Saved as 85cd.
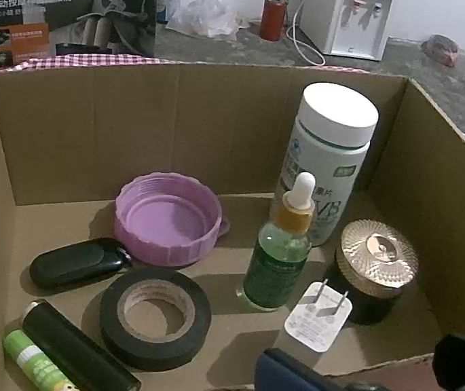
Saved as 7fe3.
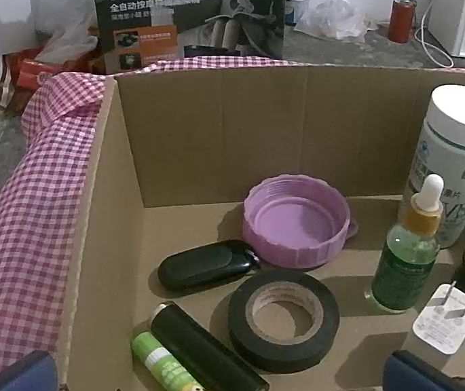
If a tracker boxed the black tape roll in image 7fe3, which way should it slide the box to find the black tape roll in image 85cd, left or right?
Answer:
Left
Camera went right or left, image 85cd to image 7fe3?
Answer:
Left
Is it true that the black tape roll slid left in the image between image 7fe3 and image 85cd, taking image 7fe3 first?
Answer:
Yes
